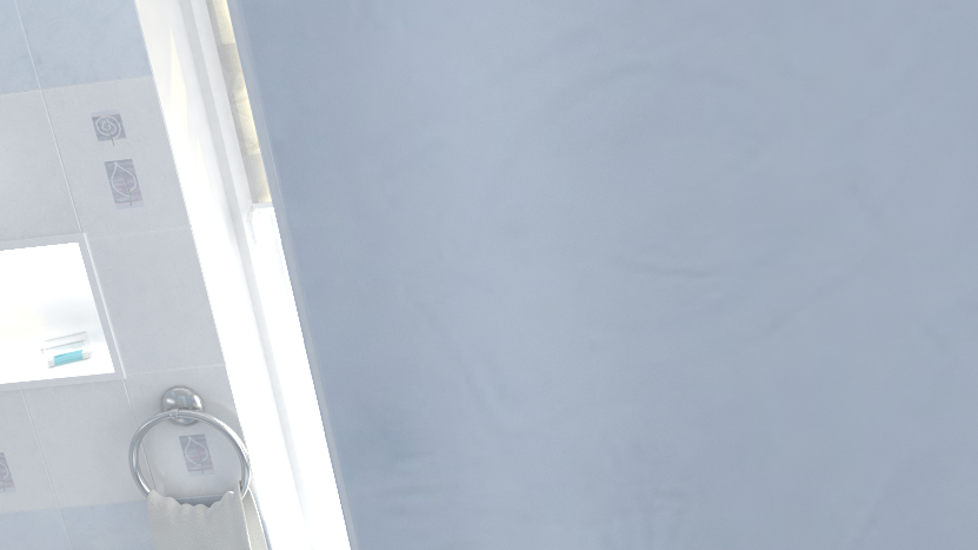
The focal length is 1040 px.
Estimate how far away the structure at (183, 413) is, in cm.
246.1
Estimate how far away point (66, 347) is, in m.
2.522
